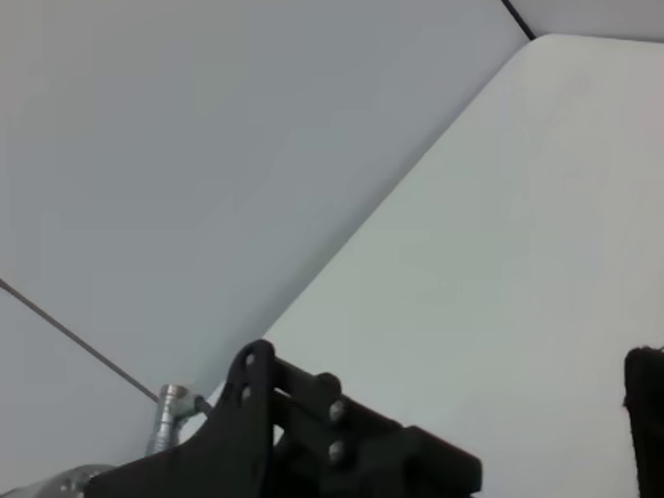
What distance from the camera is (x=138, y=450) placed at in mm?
740

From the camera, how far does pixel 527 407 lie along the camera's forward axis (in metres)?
0.501

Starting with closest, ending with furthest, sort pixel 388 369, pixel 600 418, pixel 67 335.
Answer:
pixel 600 418, pixel 388 369, pixel 67 335

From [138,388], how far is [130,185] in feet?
0.519

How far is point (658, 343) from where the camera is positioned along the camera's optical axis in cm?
47.3

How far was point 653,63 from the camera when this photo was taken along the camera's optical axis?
0.627 m

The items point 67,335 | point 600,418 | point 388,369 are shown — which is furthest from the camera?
point 67,335

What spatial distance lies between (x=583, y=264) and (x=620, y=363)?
0.260ft

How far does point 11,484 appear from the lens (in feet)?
2.306

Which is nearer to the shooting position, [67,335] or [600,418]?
[600,418]

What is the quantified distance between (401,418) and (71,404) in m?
0.274

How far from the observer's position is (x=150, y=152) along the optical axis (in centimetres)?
67.6

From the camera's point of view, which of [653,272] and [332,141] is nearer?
[653,272]

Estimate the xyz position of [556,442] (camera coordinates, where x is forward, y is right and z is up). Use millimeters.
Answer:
(474, 109, -94)

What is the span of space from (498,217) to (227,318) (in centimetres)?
23.0

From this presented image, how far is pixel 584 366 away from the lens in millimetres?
495

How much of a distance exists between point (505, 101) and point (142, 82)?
0.862ft

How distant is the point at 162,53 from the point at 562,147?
275 mm

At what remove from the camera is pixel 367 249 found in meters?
0.706

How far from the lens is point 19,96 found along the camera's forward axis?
630mm

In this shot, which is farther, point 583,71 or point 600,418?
point 583,71

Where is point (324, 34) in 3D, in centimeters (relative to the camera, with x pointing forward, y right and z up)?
(70.2, -0.5, 15.6)

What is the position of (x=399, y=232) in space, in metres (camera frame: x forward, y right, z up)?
(0.691, 0.049, 0.012)
